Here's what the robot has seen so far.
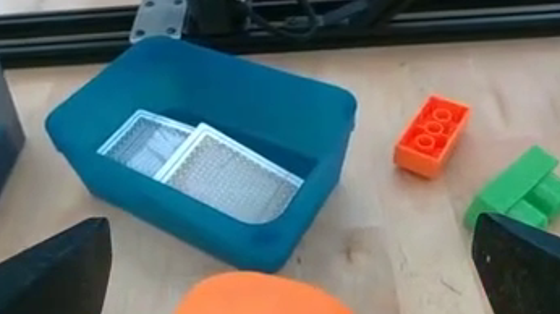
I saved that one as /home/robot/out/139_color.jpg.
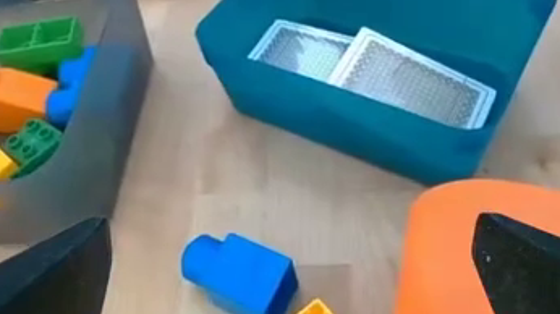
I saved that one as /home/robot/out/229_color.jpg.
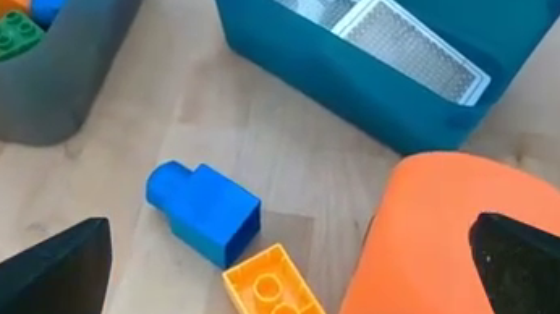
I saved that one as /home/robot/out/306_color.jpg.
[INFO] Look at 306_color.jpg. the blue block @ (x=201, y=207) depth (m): 0.257
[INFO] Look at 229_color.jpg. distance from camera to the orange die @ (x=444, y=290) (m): 0.192
